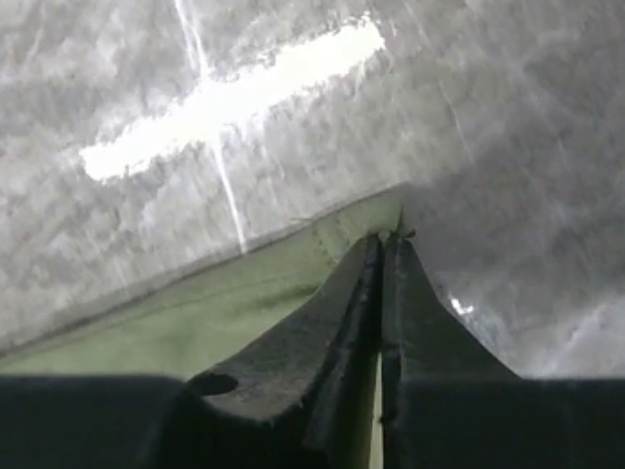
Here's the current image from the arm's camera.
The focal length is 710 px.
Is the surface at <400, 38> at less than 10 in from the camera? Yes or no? Yes
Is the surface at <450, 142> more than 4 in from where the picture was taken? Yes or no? Yes
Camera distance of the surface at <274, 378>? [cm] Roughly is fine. 8 cm
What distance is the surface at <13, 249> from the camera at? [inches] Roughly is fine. 7 in
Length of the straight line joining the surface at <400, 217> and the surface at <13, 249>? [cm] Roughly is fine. 10 cm
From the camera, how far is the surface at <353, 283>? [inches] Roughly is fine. 5 in
